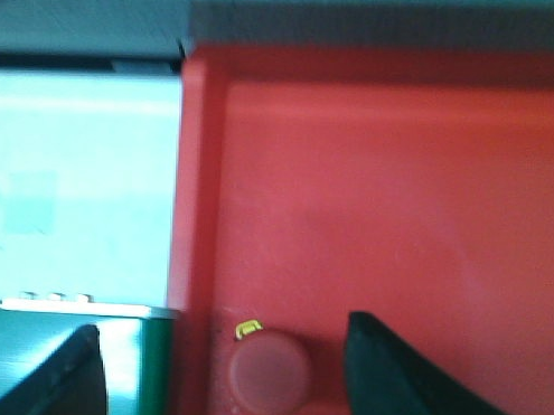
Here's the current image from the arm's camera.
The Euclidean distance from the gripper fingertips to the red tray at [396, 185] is 9.6 inches.
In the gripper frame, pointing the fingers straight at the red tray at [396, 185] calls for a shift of 4.0 inches to the right and 1.2 inches down.
